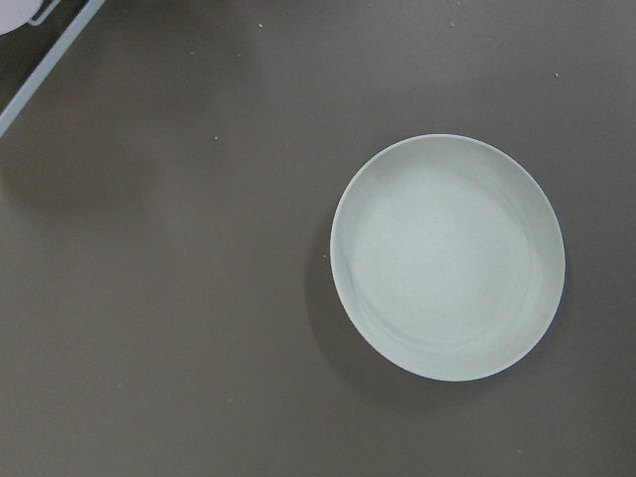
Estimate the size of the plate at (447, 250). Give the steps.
Physical span ≈ 19.9 cm
Edges: (360, 170), (535, 344)
Span in pixels = √((535 - 360)² + (344 - 170)²) = 247 px
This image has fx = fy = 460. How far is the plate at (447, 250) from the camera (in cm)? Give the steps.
Distance from the camera = focal length · physical span / span in pixels = 460 · 19.9 / 247 = 37.1 cm
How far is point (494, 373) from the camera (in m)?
0.362
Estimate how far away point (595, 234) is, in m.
0.421
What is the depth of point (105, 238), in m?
0.358
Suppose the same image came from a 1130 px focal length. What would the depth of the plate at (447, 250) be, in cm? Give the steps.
Distance from the camera = focal length · physical span / span in pixels = 1130 · 19.9 / 247 = 91.0 cm
